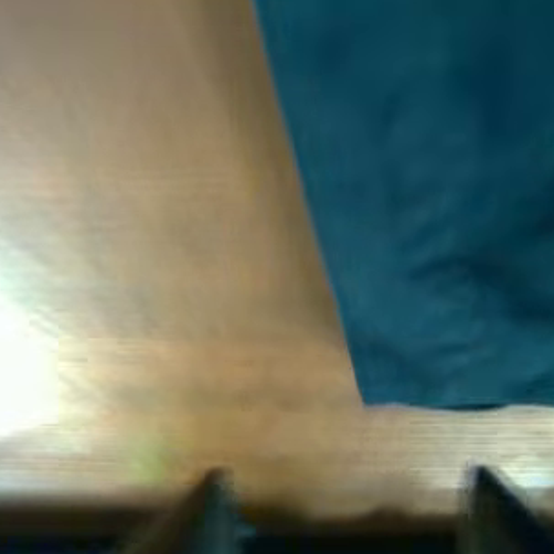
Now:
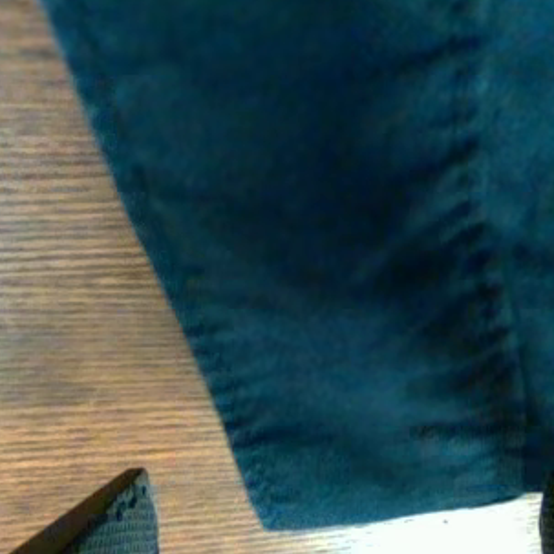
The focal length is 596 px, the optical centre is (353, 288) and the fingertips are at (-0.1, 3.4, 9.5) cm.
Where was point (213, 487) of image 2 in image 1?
[340, 400]
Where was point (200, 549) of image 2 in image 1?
[329, 441]
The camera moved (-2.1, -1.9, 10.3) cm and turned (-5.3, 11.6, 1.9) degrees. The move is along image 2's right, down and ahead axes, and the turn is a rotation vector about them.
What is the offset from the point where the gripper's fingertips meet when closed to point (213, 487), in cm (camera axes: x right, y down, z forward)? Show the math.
Match in image 1: (340, 400)
Lens distortion: small
With the camera's turn undone = (340, 400) rotated by (5.3, -11.6, -1.9) degrees = (221, 348)
Parallax in y = 348 - 487 = -139 px
Pixels from centre = 348 - 288 = 60 px
Depth = (focal length * move down - pixels from centre * move ahead) / parallax = (596 * (-1.9) - 60 * 10.3) / (-139) = (-1132.4 - 618) / (-139) = -1750.4 / (-139) = 12.6 cm
Right of the camera = (x - centre x) * depth / focal length = (213 - 353) * 12.6 / 596 = -3.0 cm
Down from the camera = (y - centre y) * depth / focal length = (487 - 288) * 12.6 / 596 = 4.2 cm
Offset = (right, down, depth) - fingertips = (-3.0, 4.2, 12.6) - (-0.1, 3.4, 9.5) = (-2.9, 0.8, 3.1) cm
Would the fingertips close on that exact spot? no
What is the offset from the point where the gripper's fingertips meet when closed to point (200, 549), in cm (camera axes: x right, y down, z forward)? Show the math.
Match in image 1: (329, 441)
Lens distortion: small
With the camera's turn undone = (329, 441) rotated by (5.3, -11.6, -1.9) degrees = (211, 389)
Parallax in y = 389 - 549 = -160 px
Pixels from centre = 389 - 288 = 101 px
Depth = (focal length * move down - pixels from centre * move ahead) / parallax = (596 * (-1.9) - 101 * 10.3) / (-160) = (-1132.4 - 1040.3) / (-160) = -2172.7 / (-160) = 13.6 cm
Right of the camera = (x - centre x) * depth / focal length = (200 - 353) * 13.6 / 596 = -3.5 cm
Down from the camera = (y - centre y) * depth / focal length = (549 - 288) * 13.6 / 596 = 6.0 cm
Offset = (right, down, depth) - fingertips = (-3.5, 6.0, 13.6) - (-0.1, 3.4, 9.5) = (-3.4, 2.6, 4.1) cm
Would the fingertips close on that exact spot? no
